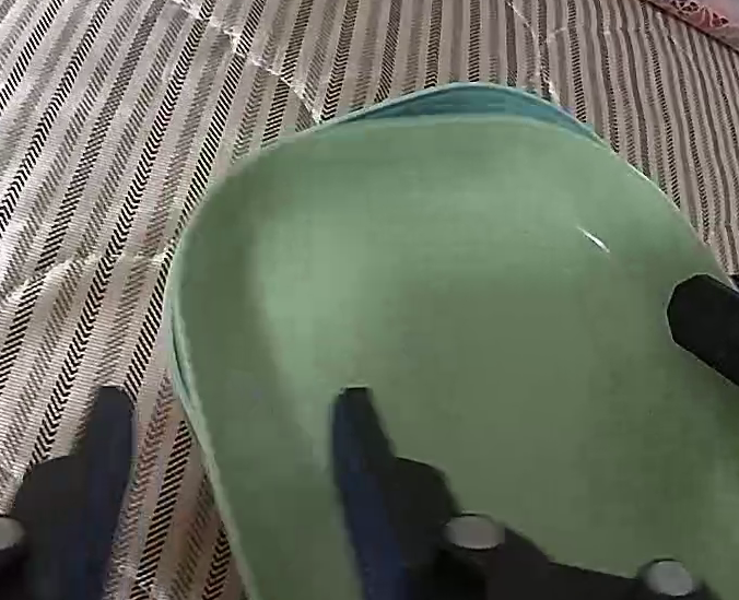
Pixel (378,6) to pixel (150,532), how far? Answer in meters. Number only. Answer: 0.190
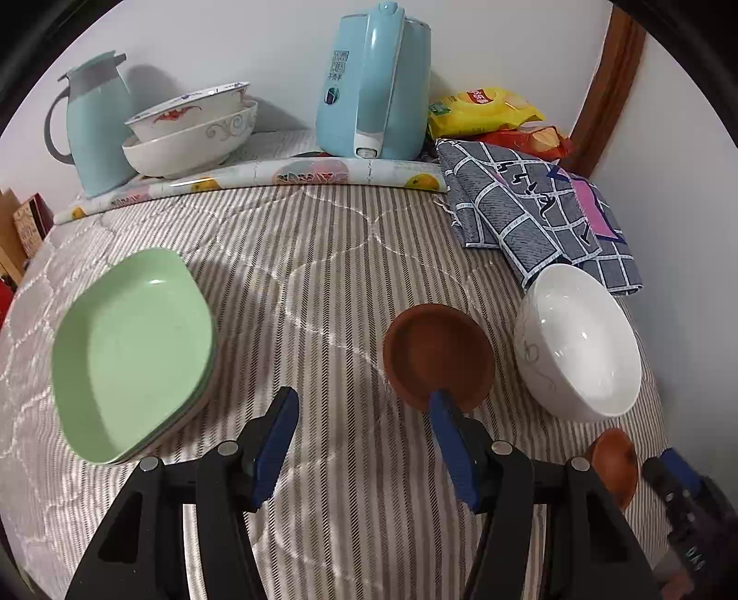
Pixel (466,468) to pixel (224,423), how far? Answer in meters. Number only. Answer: 0.144
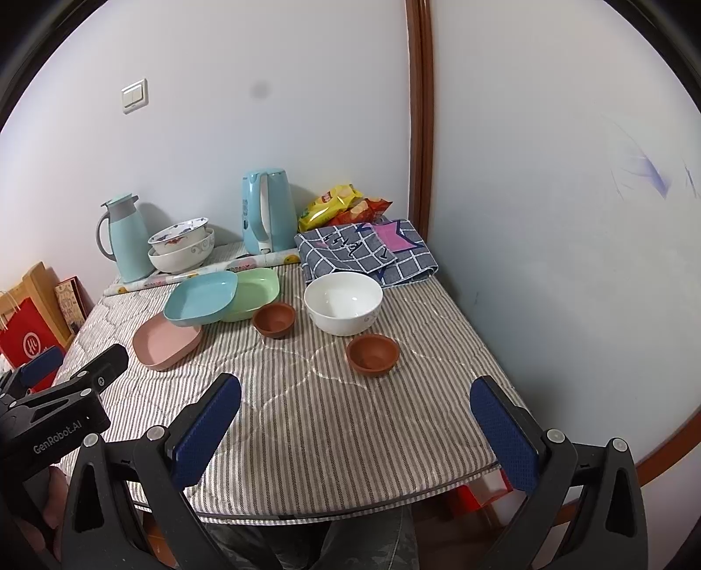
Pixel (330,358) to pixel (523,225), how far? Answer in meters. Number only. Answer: 0.407
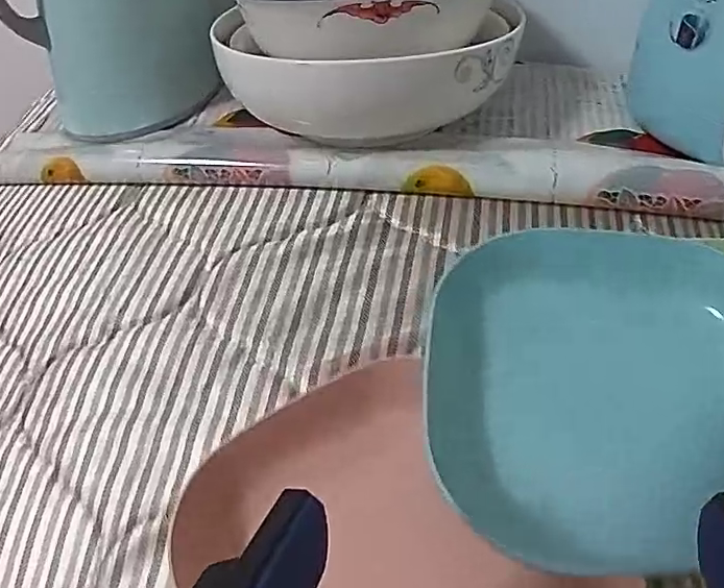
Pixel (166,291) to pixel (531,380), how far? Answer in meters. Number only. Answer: 0.194
